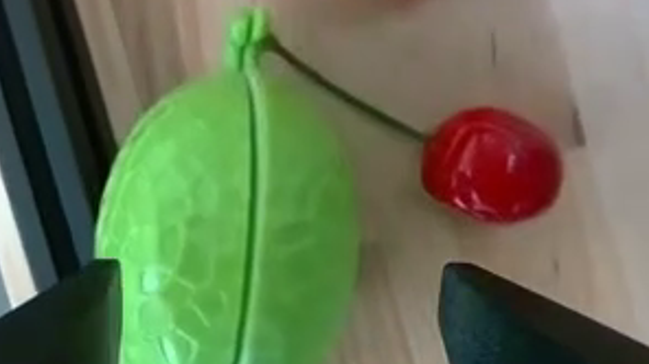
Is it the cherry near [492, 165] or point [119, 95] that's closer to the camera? the cherry near [492, 165]
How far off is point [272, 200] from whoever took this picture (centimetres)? 11.6 cm
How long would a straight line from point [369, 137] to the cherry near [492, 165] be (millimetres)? 29 mm
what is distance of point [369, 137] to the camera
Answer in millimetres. 152 mm
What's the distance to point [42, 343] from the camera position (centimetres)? 7.3 cm
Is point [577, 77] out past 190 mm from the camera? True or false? false
